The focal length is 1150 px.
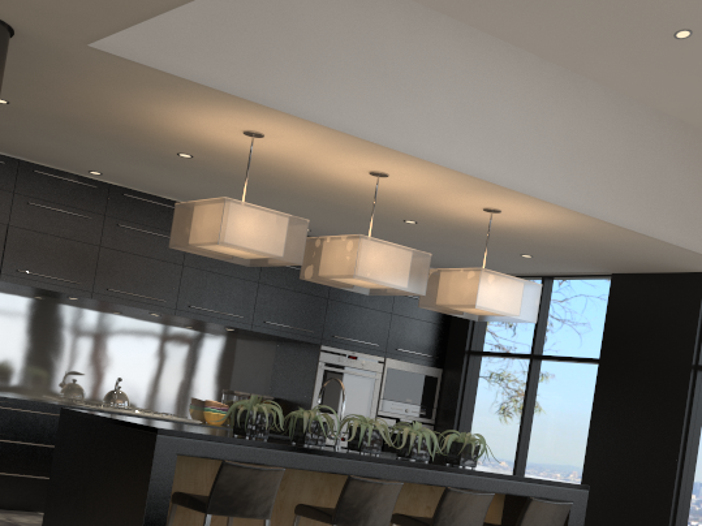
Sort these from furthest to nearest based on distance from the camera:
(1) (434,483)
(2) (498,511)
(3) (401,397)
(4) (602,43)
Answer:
(3) (401,397), (2) (498,511), (4) (602,43), (1) (434,483)

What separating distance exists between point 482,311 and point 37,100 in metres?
3.04

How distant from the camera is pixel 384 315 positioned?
33.6 feet

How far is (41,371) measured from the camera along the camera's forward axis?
902cm

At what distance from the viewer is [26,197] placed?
8.29 meters

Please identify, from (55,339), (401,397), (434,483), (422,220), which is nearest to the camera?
(434,483)

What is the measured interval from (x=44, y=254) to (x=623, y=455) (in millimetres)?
4624

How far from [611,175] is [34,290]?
431 centimetres

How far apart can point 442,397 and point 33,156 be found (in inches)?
174

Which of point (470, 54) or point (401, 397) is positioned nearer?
point (470, 54)

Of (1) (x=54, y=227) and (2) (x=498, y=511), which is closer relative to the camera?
(2) (x=498, y=511)

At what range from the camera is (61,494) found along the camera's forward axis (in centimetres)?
615

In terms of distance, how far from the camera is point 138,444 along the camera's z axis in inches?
219

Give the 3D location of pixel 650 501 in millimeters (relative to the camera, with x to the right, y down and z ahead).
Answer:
(2244, 1790, 8547)

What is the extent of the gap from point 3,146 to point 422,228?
3.04 m

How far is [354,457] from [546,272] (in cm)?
414

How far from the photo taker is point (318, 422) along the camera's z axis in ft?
20.7

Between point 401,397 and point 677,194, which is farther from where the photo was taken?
point 401,397

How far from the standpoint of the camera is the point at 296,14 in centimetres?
598

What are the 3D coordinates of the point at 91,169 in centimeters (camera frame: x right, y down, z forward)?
(-186, -66, 830)

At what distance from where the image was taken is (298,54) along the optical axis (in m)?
5.98

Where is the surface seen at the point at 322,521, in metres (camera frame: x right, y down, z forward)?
(-0.15, 1.39, 6.08)

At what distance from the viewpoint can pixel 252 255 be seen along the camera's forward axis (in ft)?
21.2
